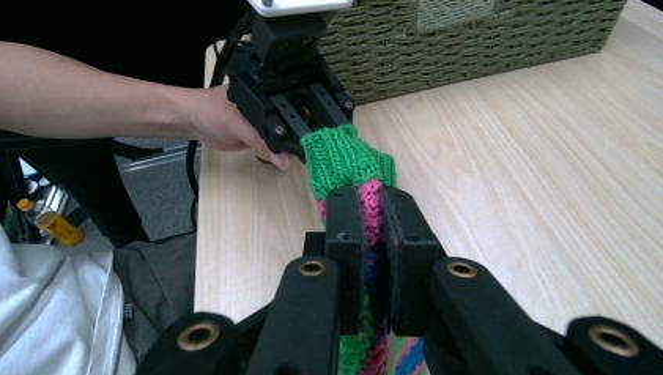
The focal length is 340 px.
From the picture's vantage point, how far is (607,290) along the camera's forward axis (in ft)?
0.773

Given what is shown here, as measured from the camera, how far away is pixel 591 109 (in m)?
0.344

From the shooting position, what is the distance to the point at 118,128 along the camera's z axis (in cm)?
32.8

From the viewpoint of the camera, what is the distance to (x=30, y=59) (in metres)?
0.318

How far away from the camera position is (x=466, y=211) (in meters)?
0.290

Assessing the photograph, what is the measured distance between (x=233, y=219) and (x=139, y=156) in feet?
4.114

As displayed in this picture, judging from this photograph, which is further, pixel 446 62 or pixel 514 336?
pixel 446 62

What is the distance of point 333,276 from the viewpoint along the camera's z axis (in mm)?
67

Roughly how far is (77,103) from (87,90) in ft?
0.050

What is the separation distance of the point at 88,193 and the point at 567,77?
61.7cm

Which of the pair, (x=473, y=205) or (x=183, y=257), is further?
(x=183, y=257)

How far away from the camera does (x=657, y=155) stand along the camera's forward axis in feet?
0.981

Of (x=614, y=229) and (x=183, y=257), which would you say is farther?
(x=183, y=257)

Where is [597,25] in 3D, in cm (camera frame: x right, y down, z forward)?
(29.3, -17.8, 37.3)

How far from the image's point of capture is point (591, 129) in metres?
0.327

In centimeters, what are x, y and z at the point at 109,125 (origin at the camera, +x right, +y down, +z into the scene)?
(-21.2, -6.0, 32.5)

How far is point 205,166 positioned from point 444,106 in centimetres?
26.9
